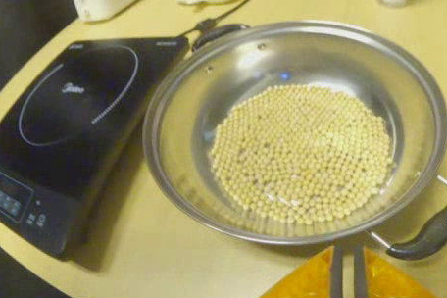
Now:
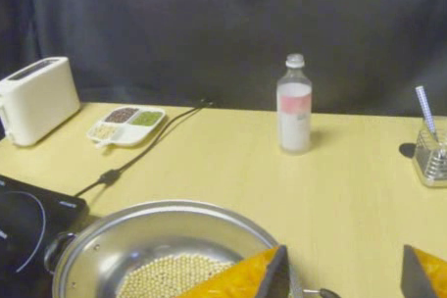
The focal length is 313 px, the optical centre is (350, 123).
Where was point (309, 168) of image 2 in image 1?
[407, 20]
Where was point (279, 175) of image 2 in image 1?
[383, 27]
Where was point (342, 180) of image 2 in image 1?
[442, 35]
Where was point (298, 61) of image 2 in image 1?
out of view
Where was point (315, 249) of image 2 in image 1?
hidden
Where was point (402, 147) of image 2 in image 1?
out of view
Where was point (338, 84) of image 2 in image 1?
out of view
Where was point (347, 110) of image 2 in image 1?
out of view
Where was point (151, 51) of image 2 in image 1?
out of view
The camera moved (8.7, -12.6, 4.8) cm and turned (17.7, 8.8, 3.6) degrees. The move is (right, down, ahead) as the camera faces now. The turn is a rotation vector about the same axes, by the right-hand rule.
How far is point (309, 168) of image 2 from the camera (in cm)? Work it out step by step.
Same point in image 1: (407, 20)
Lens distortion: too large to triangulate
Estimated depth: about 55.1 cm
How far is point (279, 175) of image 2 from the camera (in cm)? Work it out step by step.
Same point in image 1: (383, 27)
Lens distortion: too large to triangulate
Estimated depth: about 52.3 cm
